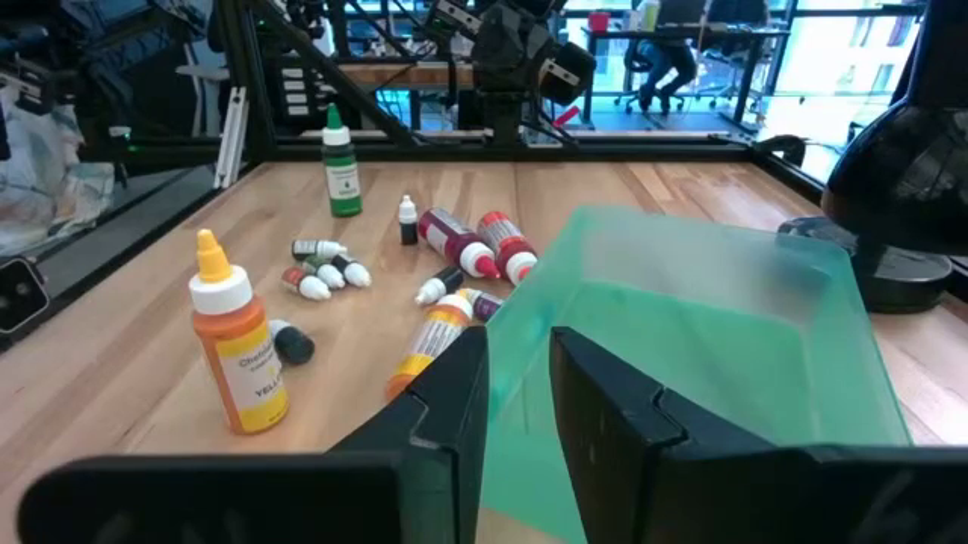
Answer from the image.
Q1. Looking at the red-labelled bottle at (448, 234), how wide is it?
Options: 2.1 cm | 1.3 cm | 5.3 cm | 3.3 cm
A1. 3.3 cm

Q2. Identify whichever of the green container and the green-labelled bottle at (338, 148) lies farther from the camera.
Options: the green container | the green-labelled bottle
A2. the green-labelled bottle

Q3. Tell me which of the yellow bottle at (230, 312) and the red-labelled bottle at (448, 234) sits nearer to the lens.
Options: the yellow bottle | the red-labelled bottle
A3. the yellow bottle

